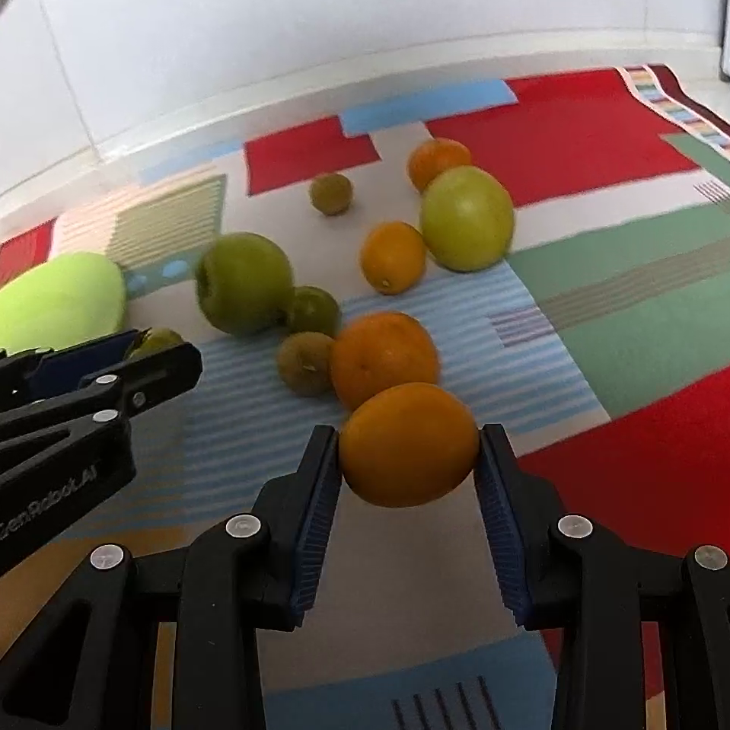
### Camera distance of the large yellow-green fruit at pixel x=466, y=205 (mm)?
The camera is 215 millimeters from the large yellow-green fruit at pixel x=466, y=205.

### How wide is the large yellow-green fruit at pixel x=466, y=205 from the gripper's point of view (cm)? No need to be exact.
5 centimeters

